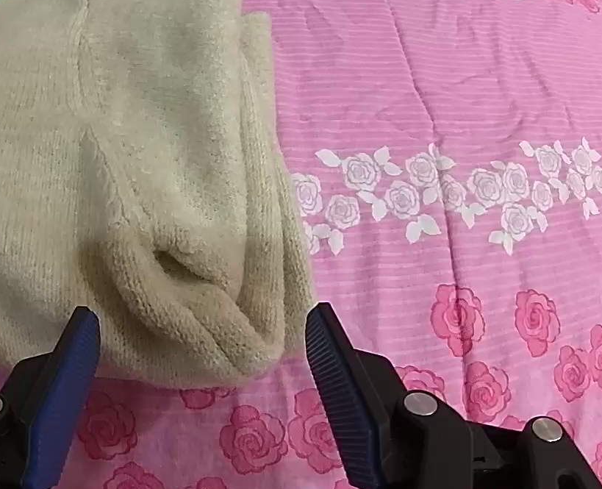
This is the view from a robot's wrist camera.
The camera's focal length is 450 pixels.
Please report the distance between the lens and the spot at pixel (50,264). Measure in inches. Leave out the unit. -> 5.7
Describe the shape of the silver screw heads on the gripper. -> Small and round
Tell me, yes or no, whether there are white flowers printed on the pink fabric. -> Yes, a band of white flowers runs across the pink fabric.
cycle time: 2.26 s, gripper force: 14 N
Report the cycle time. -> The cycle time is 2.26 s.
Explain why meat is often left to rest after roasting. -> Resting lets the meat hold on to more of its juices when it is cut.
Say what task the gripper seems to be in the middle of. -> The gripper seems to be handling or folding a knitted garment on a flower-patterned cloth.
